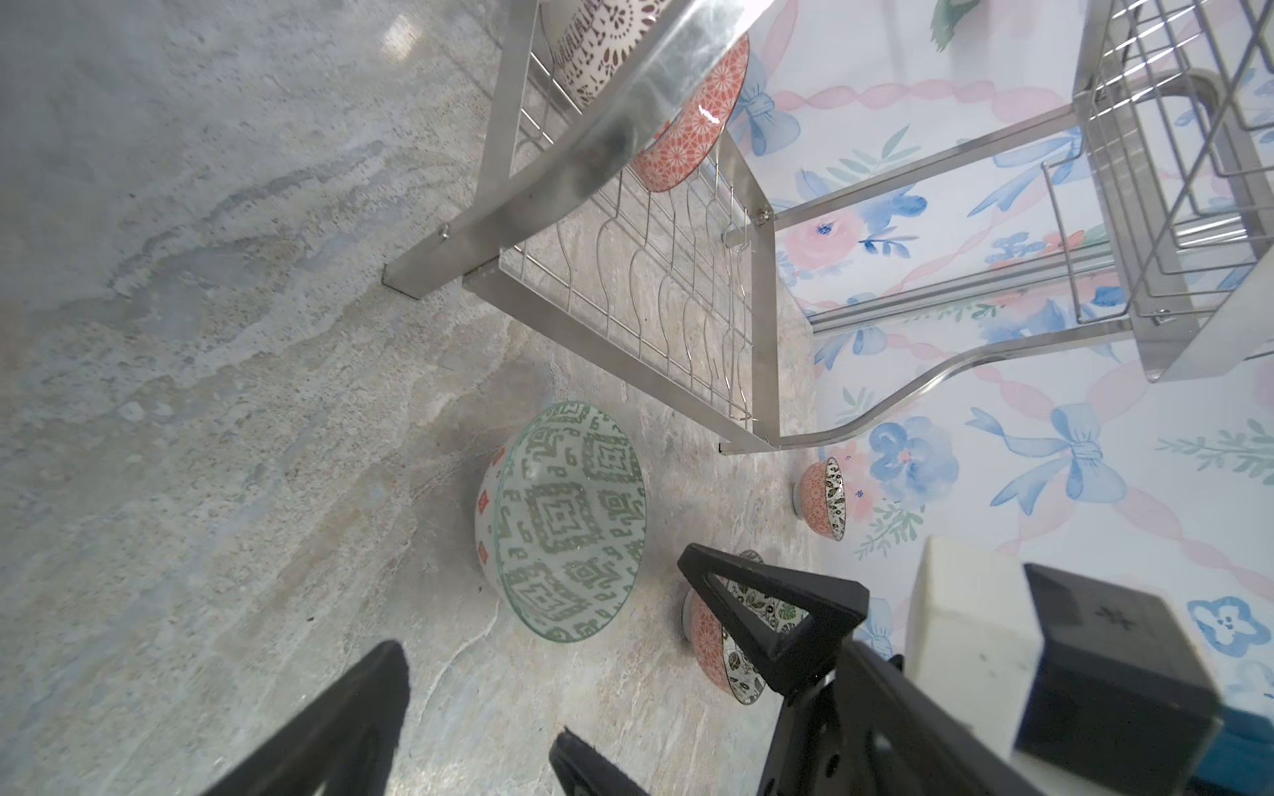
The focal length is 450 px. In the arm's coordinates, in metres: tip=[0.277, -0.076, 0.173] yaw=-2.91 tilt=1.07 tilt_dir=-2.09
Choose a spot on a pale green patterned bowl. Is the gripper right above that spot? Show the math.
Pale green patterned bowl: at (559, 512)
Where the gripper would land: (326, 594)
Gap right in the image ≈ 0.127 m
Gap up in the image ≈ 0.034 m
Image right, in the arm's axes = (cos(yaw), sin(yaw)) = (cos(-2.91), sin(-2.91)) = (-0.973, -0.230)
Image up, in the arm's axes = (-sin(yaw), cos(yaw)) = (0.230, -0.973)
Move = gap right × image right + gap up × image up = 0.127 × (-0.973, -0.230) + 0.034 × (0.230, -0.973) = (-0.116, -0.062) m
Target = tip + move = (0.277, -0.076) + (-0.116, -0.062) = (0.161, -0.138) m
Distance to move = √((-0.116)² + (-0.062)²) = 0.132 m
Lined up (within 0.02 m)? 0.132 ≥ 0.02, so no
